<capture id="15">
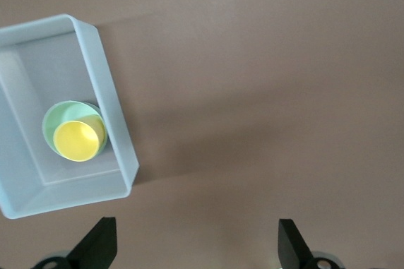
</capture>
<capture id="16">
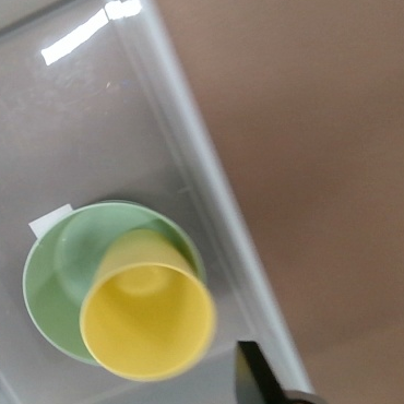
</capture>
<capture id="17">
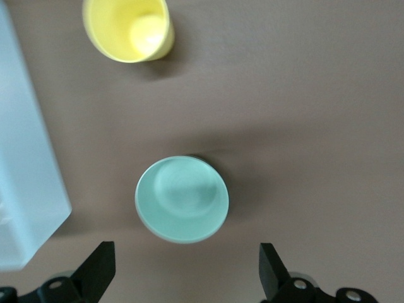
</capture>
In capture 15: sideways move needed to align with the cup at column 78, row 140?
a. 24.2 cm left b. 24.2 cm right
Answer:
a. 24.2 cm left
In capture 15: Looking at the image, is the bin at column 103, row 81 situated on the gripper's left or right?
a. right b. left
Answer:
b. left
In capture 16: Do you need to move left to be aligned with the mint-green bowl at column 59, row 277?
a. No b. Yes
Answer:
b. Yes
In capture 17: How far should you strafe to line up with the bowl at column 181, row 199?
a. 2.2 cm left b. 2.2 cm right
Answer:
a. 2.2 cm left
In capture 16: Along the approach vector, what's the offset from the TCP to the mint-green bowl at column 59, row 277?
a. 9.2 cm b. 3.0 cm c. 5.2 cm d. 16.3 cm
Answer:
d. 16.3 cm
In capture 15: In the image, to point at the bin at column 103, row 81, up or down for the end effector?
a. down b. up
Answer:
b. up
